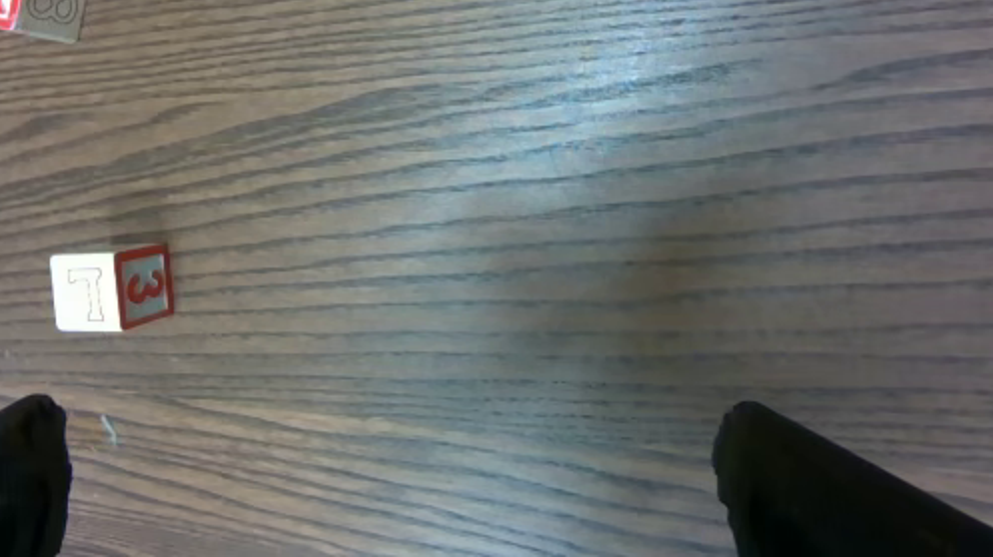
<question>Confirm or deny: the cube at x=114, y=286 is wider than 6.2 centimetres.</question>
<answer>No.</answer>
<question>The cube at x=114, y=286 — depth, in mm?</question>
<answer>That's 234 millimetres.</answer>
